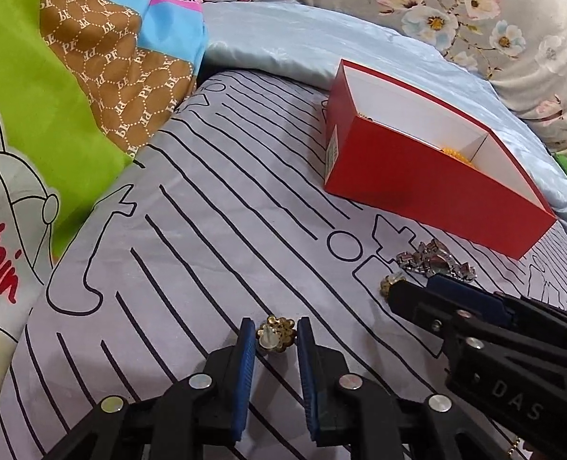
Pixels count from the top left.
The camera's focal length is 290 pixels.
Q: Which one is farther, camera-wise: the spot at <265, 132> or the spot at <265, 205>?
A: The spot at <265, 132>
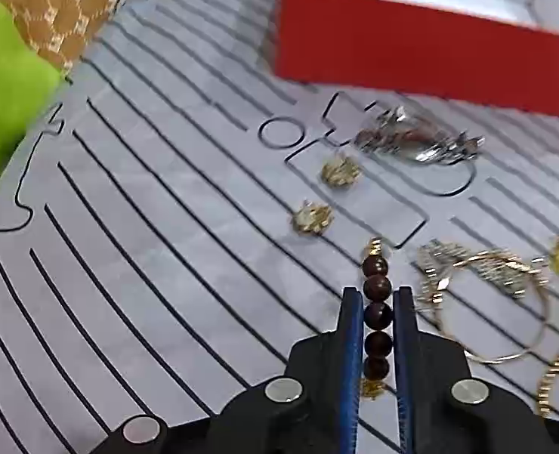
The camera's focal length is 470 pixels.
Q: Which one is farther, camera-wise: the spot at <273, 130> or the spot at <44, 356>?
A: The spot at <273, 130>
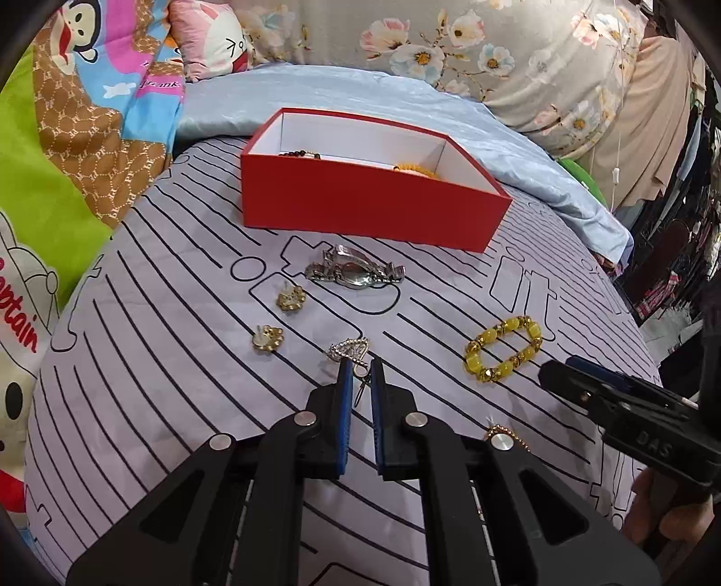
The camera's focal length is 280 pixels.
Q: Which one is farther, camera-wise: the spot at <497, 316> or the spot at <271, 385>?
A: The spot at <497, 316>
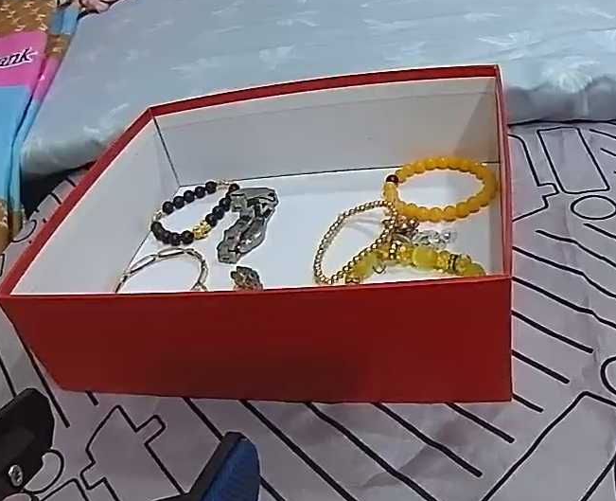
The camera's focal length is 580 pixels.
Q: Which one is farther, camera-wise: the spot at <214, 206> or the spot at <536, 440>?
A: The spot at <214, 206>
